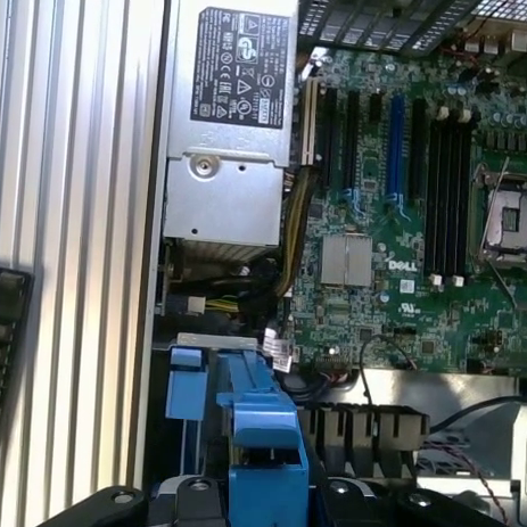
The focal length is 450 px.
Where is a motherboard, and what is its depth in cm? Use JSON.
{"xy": [429, 205], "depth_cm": 39.5}
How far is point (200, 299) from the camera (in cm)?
29.8
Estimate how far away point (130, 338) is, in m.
0.40
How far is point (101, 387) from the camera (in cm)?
39.4
